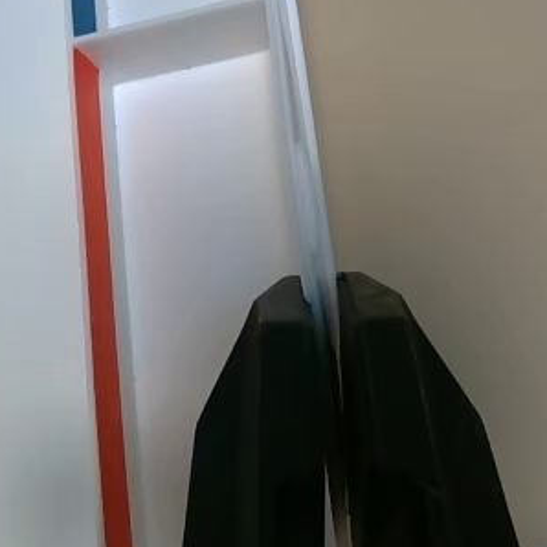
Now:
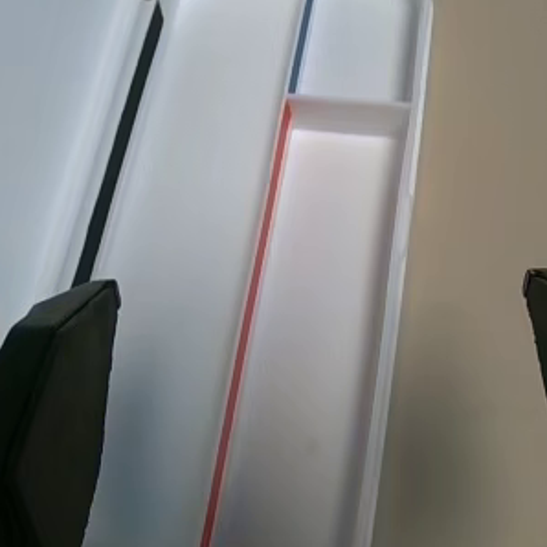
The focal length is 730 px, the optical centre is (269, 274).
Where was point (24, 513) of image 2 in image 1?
on the gripper
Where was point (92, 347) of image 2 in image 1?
on the gripper
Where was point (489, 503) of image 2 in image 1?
out of view
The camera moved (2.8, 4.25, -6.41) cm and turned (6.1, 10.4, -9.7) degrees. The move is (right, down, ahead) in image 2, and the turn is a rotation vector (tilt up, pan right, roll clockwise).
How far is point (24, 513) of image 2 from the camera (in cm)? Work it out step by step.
Same point in image 1: it moves with the camera, so can't triangulate
Depth by eye ≈ 8.1 cm
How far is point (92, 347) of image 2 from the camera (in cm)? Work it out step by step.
Same point in image 1: it moves with the camera, so can't triangulate
Depth by eye ≈ 11.0 cm
